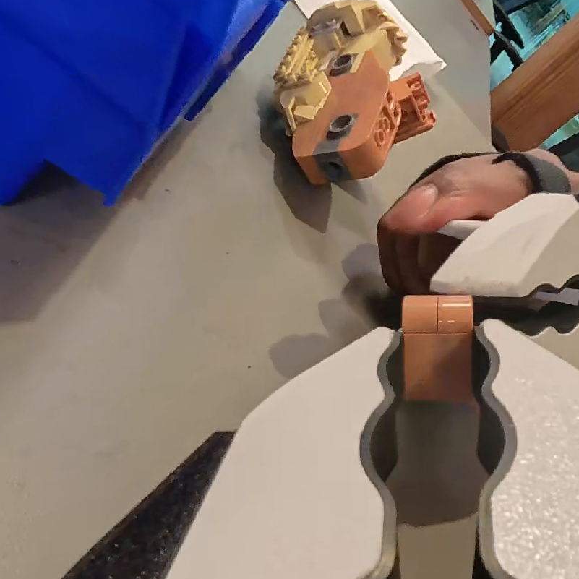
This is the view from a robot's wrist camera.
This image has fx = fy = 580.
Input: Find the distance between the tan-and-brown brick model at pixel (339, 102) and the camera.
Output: 28.4cm from the camera.
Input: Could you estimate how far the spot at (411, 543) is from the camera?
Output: The camera is 19.2cm from the spot at (411, 543).
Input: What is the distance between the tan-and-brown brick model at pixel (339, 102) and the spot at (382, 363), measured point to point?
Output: They're about 19.8cm apart.
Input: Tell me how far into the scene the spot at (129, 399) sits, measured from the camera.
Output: Looks like 16.5cm.
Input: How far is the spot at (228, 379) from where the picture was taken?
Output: Maybe 18.9cm.
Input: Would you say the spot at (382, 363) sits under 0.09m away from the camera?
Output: no
